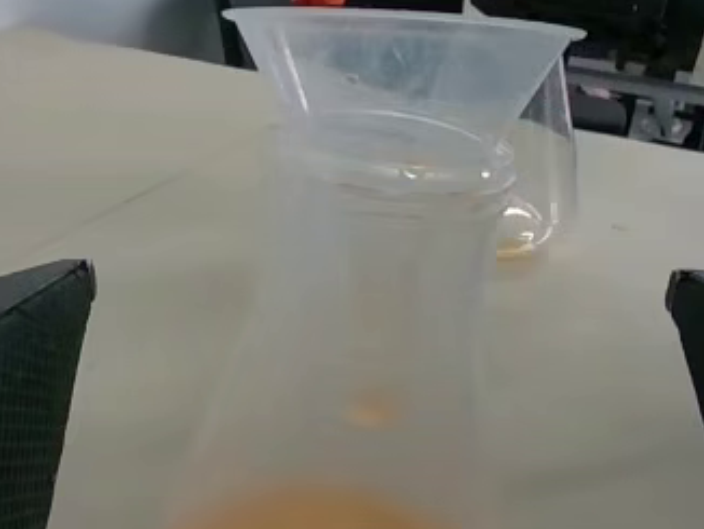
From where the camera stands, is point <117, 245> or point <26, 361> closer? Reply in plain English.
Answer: It looks like point <26, 361> is nearer.
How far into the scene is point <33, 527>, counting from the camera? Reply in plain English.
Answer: Maybe 7.9 centimeters.
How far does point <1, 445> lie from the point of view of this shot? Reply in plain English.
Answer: Looks like 7.2 centimeters.
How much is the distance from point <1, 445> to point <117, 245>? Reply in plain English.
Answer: Around 35.5 centimeters, point to point.
